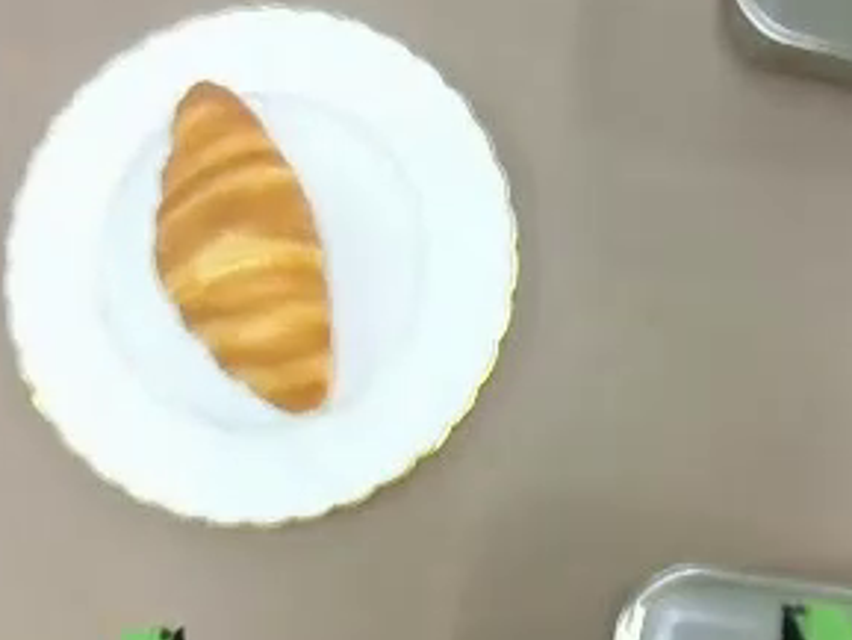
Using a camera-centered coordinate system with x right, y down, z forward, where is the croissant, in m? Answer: (-0.076, -0.044, 0.410)
